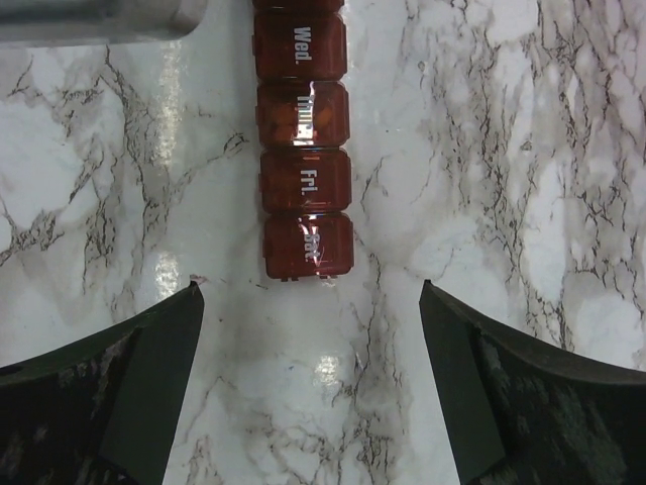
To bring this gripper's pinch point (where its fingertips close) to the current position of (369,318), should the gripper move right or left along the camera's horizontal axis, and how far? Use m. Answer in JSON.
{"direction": "right", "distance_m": 0.029}

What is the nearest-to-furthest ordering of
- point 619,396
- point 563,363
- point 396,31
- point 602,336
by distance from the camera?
point 619,396
point 563,363
point 396,31
point 602,336

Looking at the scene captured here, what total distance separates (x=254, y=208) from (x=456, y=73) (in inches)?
4.88

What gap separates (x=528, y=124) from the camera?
0.208 m

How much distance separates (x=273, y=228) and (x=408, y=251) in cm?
7.2

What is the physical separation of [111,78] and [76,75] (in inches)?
0.62

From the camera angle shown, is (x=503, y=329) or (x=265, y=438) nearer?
(x=503, y=329)

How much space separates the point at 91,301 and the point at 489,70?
231mm

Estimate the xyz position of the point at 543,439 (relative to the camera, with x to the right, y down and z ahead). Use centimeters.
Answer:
(3.7, 3.3, 6.6)

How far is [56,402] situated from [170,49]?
0.170m

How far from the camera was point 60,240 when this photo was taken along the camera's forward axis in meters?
0.186

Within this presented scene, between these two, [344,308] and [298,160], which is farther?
[344,308]

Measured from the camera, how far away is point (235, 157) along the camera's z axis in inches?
7.58

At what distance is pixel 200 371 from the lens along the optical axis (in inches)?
7.76

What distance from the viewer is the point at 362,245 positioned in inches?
7.96

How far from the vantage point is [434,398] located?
0.694 feet

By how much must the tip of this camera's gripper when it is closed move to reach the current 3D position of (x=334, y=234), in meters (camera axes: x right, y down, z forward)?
(0.010, -0.024, 0.031)

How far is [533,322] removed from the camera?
0.215 m

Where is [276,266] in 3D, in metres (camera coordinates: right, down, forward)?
(-0.023, 0.010, 0.180)

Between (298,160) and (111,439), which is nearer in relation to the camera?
(111,439)

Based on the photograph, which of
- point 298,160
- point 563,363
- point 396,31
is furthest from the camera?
point 396,31

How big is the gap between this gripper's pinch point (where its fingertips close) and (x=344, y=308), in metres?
0.058

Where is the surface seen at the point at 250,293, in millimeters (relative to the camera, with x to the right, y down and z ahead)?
(-37, 24, 197)

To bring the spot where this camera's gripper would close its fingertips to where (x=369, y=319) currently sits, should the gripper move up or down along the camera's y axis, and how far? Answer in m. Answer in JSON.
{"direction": "down", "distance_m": 0.019}

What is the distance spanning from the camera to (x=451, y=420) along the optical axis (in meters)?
0.115

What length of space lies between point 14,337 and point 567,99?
304 mm

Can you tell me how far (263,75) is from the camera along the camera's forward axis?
0.172 meters
